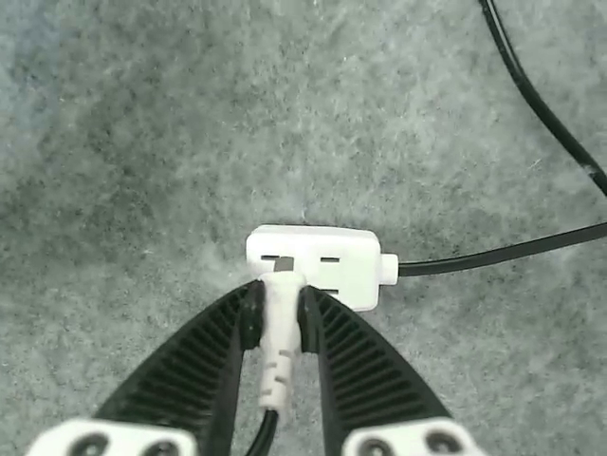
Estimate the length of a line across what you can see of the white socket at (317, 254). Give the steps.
Real size ≈ 5.9 cm
Endpoints: (254, 230), (394, 283)
Size in the image = √((394 - 254)² + (283 - 230)²) = 150 px
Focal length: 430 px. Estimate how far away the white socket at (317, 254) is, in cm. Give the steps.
Depth = focal length × real size / size in the image = 430 × 5.9 / 150 = 16.9 cm
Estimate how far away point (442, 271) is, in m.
0.18
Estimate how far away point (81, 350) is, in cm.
18.2
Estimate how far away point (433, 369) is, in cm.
18.8
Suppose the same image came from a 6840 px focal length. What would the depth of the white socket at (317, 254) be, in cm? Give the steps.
Depth = focal length × real size / size in the image = 6840 × 5.9 / 150 = 269.0 cm
